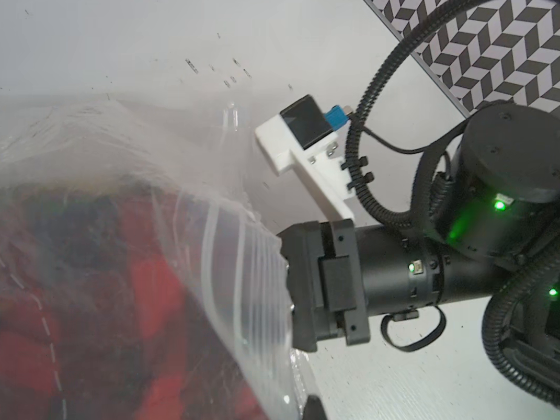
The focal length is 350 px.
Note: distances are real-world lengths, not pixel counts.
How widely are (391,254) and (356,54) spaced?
1.197 ft

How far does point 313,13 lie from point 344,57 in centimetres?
8.0

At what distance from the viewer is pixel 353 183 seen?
23.9cm

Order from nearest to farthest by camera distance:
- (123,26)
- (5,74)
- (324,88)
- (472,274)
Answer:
(472,274), (5,74), (123,26), (324,88)

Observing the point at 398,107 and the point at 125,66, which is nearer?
the point at 125,66

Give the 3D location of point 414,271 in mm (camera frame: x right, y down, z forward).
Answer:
(80, 34, 215)

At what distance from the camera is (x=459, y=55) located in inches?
21.55

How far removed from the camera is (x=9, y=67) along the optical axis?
12.83 inches

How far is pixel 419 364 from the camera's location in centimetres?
35.4

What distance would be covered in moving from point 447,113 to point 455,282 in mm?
358

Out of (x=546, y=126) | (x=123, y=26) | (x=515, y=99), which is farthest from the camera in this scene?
(x=515, y=99)

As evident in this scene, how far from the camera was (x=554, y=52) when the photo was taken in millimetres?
466

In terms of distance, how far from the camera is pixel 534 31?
0.469 meters

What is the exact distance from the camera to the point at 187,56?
40.0cm

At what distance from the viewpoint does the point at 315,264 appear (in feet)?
0.637

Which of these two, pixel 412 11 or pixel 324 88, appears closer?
pixel 324 88

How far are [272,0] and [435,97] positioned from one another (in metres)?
0.267

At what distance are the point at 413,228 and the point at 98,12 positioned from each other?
398 millimetres

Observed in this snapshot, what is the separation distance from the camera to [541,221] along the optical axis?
0.170 metres

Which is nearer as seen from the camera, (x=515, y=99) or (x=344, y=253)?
(x=344, y=253)

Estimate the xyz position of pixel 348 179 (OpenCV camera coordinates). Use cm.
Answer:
(4.6, -2.0, 24.0)

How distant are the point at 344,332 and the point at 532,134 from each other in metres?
0.132

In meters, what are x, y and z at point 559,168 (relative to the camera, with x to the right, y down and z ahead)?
(0.128, -0.018, 0.165)
